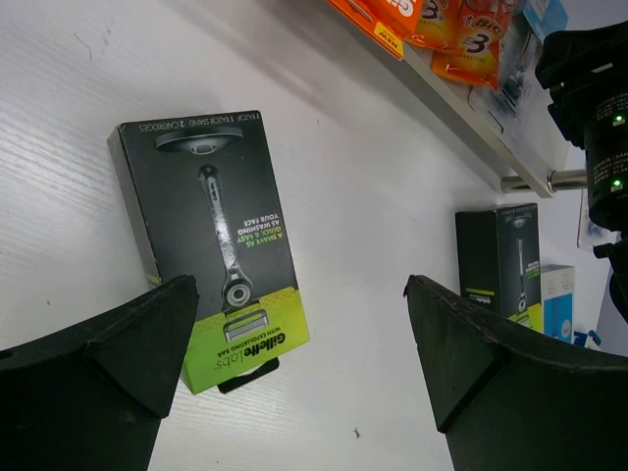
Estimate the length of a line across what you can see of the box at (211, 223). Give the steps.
True size ≈ 17.7 cm
Opposite edges: (181, 117), (252, 367)
Size in the image = √((252 − 181)² + (367 − 117)²) = 260 px
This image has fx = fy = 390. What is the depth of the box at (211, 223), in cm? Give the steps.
Distance = focal length × true size / size in the image = 390 × 17.7 / 260 = 26.6 cm
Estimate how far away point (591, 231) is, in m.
0.696
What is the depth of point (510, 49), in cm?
42.4
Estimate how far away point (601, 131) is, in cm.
28.7
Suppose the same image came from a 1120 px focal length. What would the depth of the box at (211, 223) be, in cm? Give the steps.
Distance = focal length × true size / size in the image = 1120 × 17.7 / 260 = 76.2 cm
